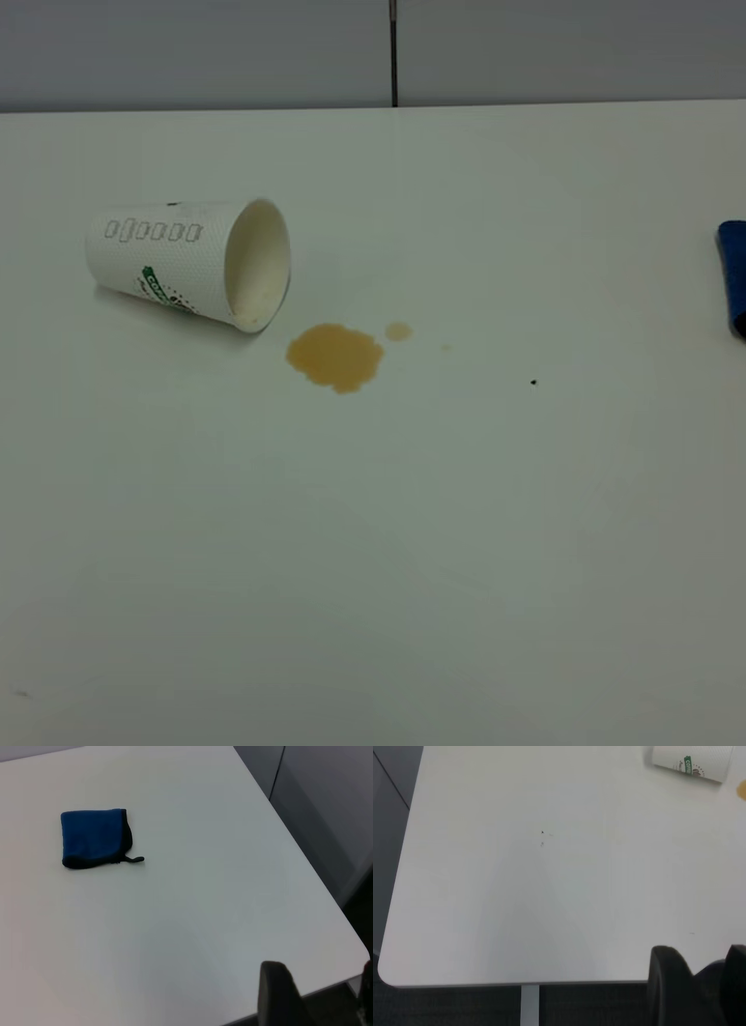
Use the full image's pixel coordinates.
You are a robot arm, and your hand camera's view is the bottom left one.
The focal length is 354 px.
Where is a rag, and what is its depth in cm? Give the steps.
Position in the image: (93, 838)
Edge pixels: (63, 840), (132, 837)
Span in the image = sqrt((132 - 63)^2 + (840 - 837)^2) = 69 px
Actual span: about 11.1 cm
Distance from the camera = focal length * actual span / span in the image = 354 * 11.1 / 69 = 56.9 cm
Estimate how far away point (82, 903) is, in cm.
53.4
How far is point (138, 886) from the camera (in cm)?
55.5
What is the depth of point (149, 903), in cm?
53.7
